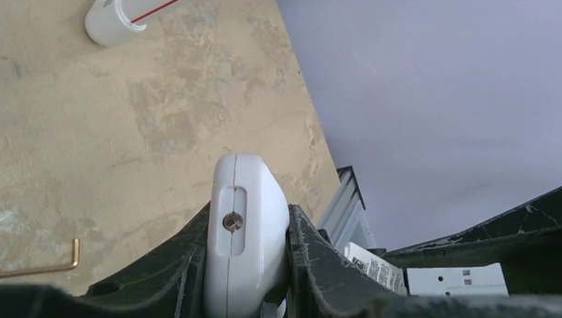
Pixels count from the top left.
Give me the depth of point (207, 173). Answer in centimetres.
about 44.0 cm
camera to point (2, 172) distance pls
Answer in centimetres.
about 26.2 cm
Is point (518, 231) at a shallower depth than point (86, 35)?
yes
From where this photo was taken, how far away is point (130, 87)? Answer in centimetres.
about 36.8 cm
Now find how far point (2, 172) is from point (518, 231). Answer in centimetres.
about 30.5 cm
40 cm — is point (43, 208) closer than that to the camera?
yes
